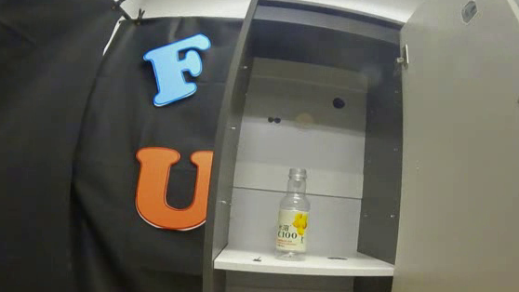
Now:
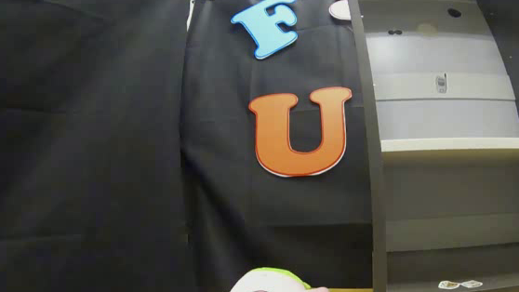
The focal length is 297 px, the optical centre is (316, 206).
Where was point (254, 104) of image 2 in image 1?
[141, 154]
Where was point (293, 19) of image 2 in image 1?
[198, 69]
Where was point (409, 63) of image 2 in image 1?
[275, 154]
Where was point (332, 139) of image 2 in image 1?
[201, 201]
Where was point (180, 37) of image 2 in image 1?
[94, 65]
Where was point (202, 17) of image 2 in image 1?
[120, 43]
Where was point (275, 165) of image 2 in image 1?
[150, 216]
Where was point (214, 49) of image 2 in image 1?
[119, 84]
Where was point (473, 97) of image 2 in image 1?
[322, 193]
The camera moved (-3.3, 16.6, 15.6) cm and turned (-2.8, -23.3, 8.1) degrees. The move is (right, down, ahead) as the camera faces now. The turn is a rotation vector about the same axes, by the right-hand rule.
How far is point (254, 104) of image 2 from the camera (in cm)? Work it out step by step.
In image 1: (141, 154)
Lens distortion: too large to triangulate
Estimated depth ~ 84.0 cm
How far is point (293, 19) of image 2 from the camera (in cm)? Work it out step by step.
In image 1: (198, 69)
Lens distortion: too large to triangulate
Estimated depth ~ 83.8 cm
